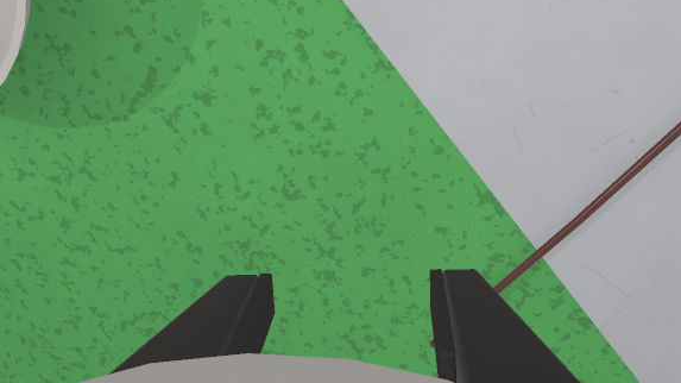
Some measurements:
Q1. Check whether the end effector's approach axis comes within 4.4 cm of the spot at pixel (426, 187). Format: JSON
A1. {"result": true}

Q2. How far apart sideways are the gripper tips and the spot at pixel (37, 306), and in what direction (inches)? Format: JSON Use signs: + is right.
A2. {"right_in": -6.4}

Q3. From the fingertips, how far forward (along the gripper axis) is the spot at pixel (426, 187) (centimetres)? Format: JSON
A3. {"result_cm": 12.5}

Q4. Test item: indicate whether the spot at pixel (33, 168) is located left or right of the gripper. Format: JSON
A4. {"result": "left"}

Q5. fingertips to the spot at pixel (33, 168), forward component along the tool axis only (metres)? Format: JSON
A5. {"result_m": 0.151}

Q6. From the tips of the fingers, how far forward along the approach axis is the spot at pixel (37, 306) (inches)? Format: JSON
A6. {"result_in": 6.9}

